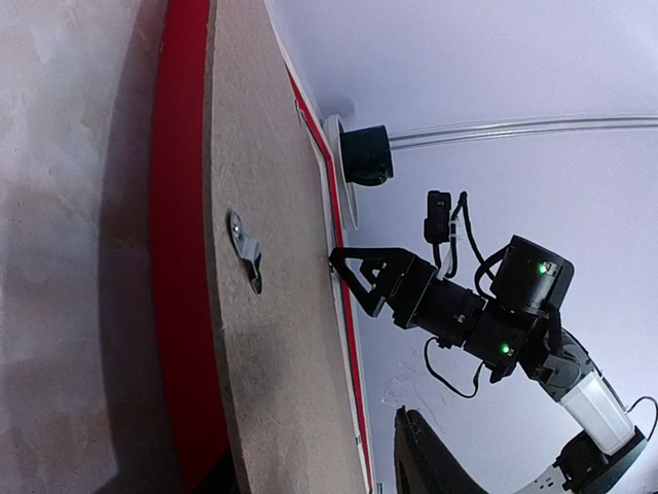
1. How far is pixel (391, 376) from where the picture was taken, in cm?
Roughly 69cm.
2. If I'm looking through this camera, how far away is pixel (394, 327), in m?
Roughly 0.70m.
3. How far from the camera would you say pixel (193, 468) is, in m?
Roughly 0.09m.
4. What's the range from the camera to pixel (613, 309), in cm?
Roughly 63cm.
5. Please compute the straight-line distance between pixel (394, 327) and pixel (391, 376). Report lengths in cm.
Roughly 10cm.
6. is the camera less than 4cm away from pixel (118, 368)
No.
